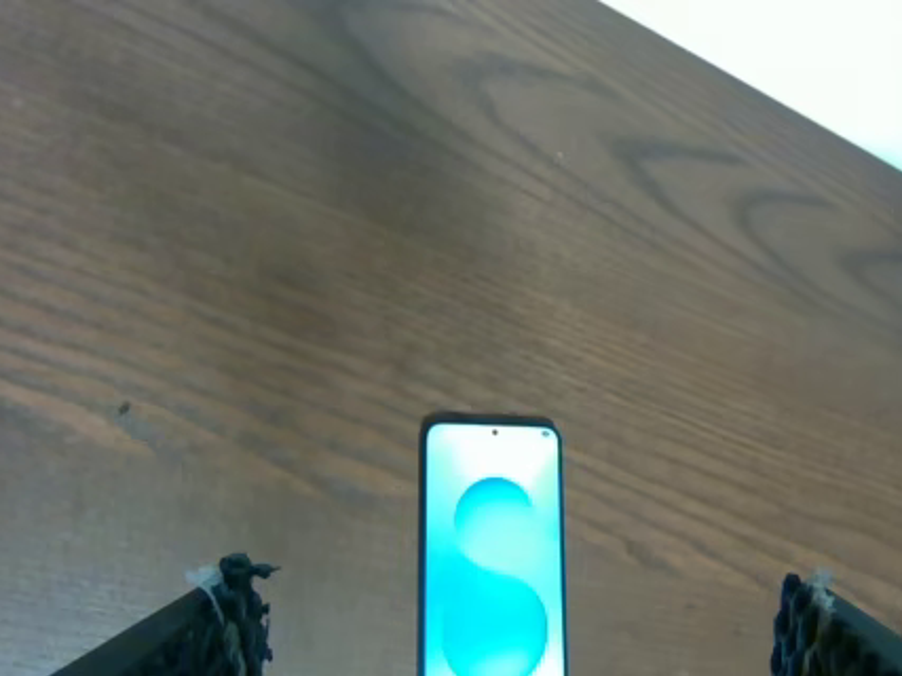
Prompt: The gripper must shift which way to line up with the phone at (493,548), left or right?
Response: left

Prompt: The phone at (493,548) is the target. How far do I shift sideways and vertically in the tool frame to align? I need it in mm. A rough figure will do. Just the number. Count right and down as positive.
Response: -16, 151

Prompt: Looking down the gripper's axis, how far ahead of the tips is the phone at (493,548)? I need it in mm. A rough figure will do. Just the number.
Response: 197

